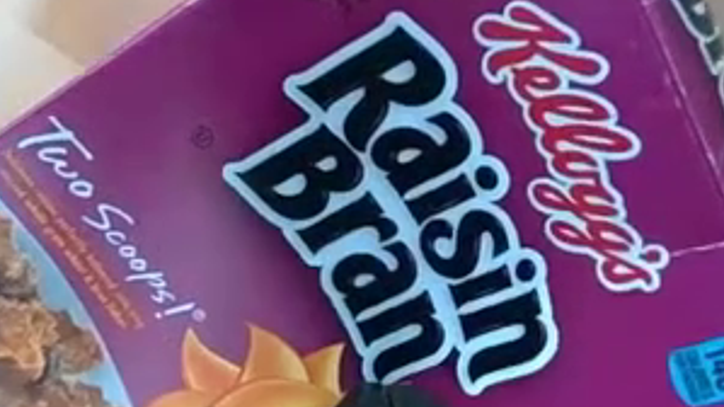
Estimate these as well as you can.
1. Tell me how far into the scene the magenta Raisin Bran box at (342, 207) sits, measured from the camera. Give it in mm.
~104 mm.
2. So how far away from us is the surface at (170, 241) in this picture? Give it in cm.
~10.9 cm.
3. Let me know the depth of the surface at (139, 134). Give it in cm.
~10.5 cm.
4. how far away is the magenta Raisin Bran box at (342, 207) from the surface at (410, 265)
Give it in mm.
~12 mm.
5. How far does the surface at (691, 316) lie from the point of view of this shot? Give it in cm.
~9.9 cm.
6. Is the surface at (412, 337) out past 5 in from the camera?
No.
